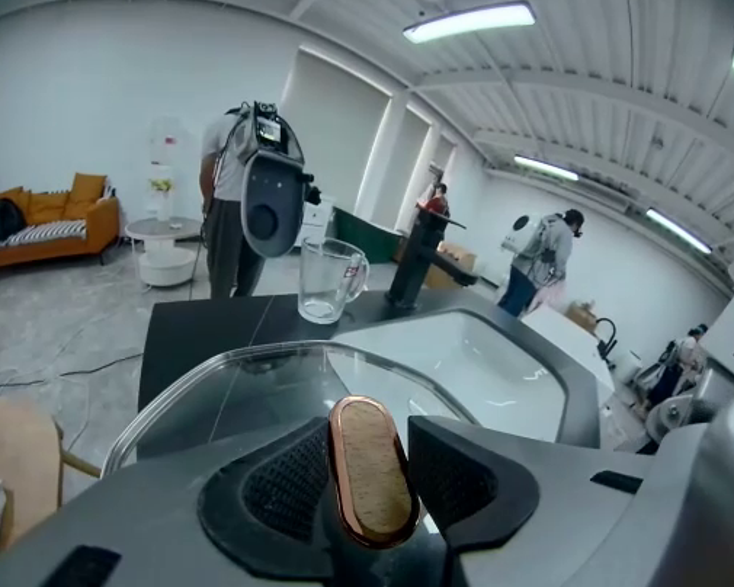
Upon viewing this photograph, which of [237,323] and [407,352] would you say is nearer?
[237,323]

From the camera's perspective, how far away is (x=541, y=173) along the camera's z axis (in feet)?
11.661

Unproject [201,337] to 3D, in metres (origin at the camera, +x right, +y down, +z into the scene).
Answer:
(-0.173, 0.044, 0.194)

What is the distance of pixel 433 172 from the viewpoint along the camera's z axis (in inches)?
154.86

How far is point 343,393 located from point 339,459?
124mm

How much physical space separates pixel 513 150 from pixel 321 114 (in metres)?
3.470

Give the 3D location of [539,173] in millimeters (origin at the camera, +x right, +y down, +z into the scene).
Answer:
(3526, -2525, 3579)

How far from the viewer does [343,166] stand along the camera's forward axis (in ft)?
9.639

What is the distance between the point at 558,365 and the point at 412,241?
464 mm

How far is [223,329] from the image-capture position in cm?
21.7

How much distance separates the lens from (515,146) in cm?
296.8

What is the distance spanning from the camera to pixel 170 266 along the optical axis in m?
1.271

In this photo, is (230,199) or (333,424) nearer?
(333,424)

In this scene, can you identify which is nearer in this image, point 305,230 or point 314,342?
point 314,342

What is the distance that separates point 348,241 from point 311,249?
279.2 centimetres

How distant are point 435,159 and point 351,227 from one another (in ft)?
8.119

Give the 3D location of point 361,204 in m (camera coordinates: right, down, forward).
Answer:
(-0.089, -1.422, 3.386)

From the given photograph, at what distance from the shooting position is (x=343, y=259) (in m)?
0.241

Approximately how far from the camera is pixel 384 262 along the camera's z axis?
3.429 m

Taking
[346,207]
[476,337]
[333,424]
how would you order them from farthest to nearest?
[346,207] → [476,337] → [333,424]

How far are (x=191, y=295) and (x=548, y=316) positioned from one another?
9.904 feet

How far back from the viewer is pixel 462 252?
10.378 ft

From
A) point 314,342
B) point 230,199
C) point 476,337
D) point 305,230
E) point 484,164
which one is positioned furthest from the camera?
point 484,164
